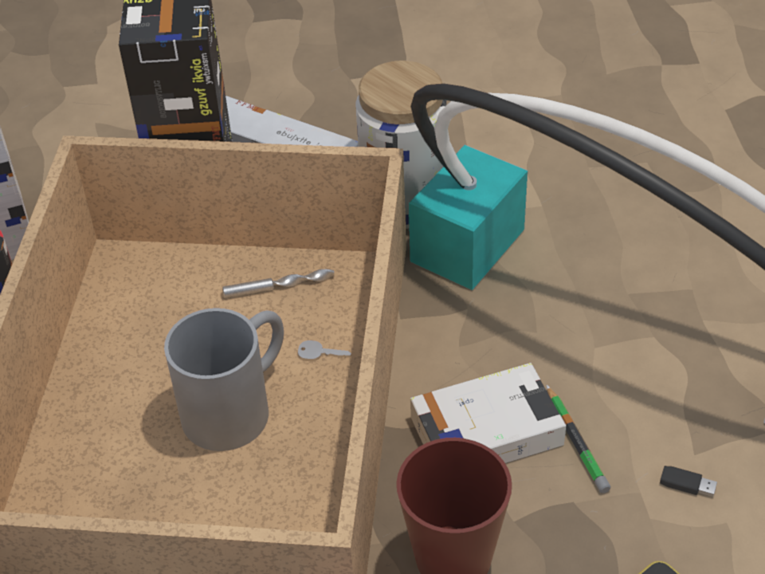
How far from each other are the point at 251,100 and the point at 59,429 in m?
0.44

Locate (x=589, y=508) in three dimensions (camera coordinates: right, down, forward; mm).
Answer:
(160, 171, 1057)

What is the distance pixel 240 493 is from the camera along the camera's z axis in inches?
42.28

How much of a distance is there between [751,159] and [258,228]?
1.585 feet

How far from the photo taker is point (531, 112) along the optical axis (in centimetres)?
101.4

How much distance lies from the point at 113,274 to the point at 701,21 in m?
0.70

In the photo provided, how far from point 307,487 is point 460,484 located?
0.13 m

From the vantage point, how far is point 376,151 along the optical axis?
1.17 m

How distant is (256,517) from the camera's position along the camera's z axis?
41.64 inches

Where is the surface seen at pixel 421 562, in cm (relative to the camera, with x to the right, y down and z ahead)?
(2.9, 20.1, 99.6)

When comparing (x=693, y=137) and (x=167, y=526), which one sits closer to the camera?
(x=167, y=526)

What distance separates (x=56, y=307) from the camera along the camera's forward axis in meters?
1.17

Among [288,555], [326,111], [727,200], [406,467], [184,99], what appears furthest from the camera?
[326,111]

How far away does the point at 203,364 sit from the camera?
1.12 metres

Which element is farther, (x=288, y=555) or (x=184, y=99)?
(x=184, y=99)

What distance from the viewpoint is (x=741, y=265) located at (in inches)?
48.38

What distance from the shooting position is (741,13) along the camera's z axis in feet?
4.89
